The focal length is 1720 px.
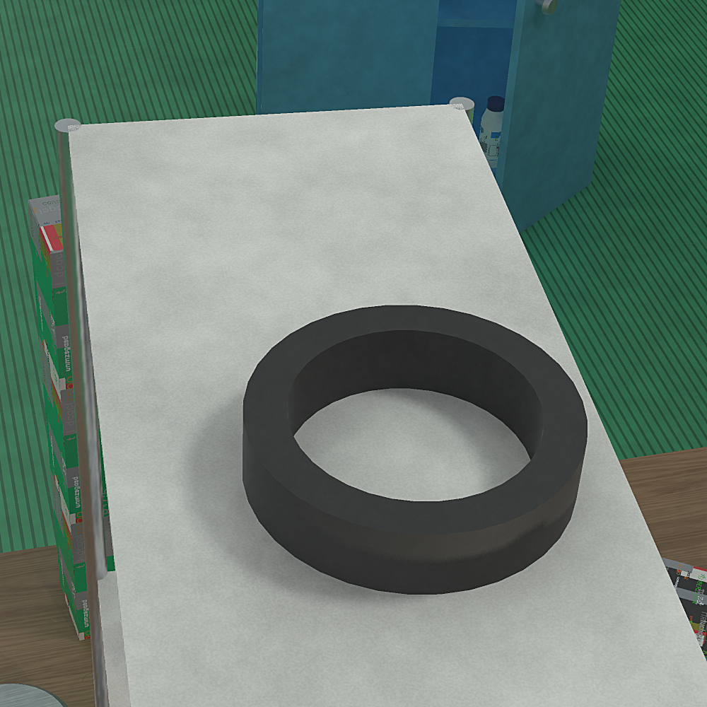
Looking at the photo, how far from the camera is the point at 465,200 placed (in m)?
0.637

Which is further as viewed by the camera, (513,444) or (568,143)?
(568,143)

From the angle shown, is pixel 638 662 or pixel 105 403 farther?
pixel 105 403

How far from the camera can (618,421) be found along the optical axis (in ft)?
7.959

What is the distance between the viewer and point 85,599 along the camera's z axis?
109.8 centimetres

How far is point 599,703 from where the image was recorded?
458 mm

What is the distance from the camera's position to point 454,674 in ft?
1.519

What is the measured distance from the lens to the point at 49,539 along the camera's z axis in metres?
2.196

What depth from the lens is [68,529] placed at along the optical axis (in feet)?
3.498

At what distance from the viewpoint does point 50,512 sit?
2232 millimetres

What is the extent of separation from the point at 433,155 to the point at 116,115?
2.384 metres

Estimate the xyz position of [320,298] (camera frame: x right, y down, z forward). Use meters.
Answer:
(-0.011, -0.019, 0.587)

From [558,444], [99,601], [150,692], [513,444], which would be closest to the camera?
[150,692]

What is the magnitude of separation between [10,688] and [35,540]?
1.167 metres

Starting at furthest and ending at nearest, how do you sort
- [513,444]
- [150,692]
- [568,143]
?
[568,143]
[513,444]
[150,692]

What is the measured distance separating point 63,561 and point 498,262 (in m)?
0.583

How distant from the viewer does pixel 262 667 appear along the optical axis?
46.1 cm

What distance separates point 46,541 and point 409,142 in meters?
1.613

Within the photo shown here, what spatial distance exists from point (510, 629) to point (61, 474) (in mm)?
609

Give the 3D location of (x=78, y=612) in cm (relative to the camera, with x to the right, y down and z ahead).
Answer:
(-17.6, 16.6, 110.3)

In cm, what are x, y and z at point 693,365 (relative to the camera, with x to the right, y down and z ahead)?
(49.9, 1.7, 253.1)

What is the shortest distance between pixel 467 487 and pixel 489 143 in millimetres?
2376

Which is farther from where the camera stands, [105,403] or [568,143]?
[568,143]
